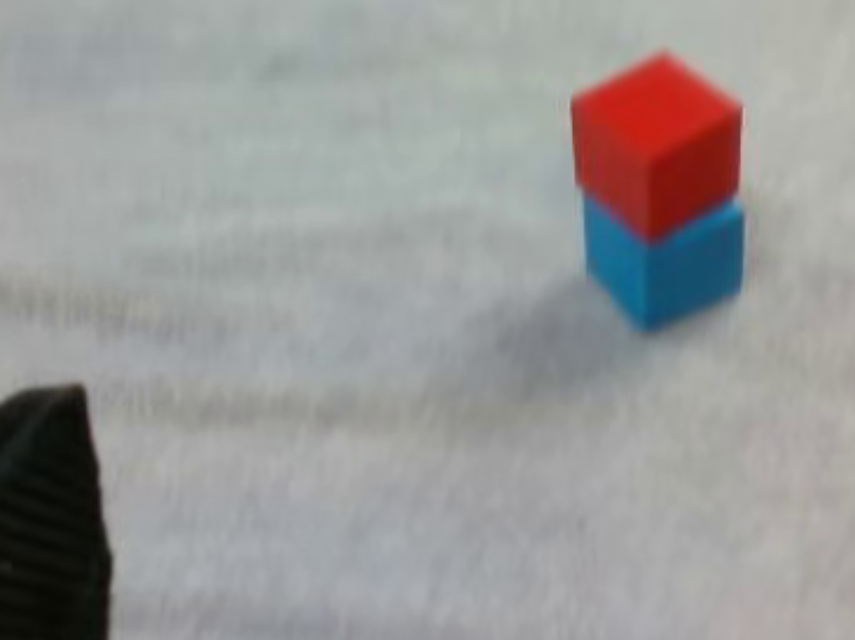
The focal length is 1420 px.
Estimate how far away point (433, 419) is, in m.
0.452
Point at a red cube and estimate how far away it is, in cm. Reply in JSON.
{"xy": [652, 141], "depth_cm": 43.4}
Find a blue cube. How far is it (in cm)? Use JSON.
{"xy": [666, 265], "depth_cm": 45.7}
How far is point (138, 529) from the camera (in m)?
0.428
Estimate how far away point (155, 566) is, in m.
0.418
